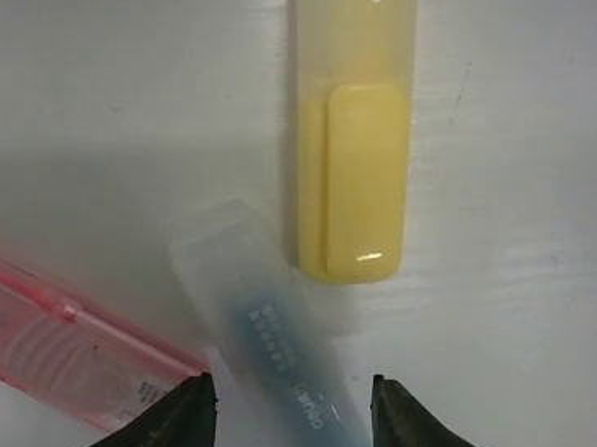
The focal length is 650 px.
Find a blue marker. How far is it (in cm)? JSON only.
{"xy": [232, 268], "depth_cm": 14.5}
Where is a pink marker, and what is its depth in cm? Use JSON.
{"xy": [41, 339], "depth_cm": 13.8}
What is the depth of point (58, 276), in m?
0.14
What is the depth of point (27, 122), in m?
0.13
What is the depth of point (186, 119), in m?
0.13
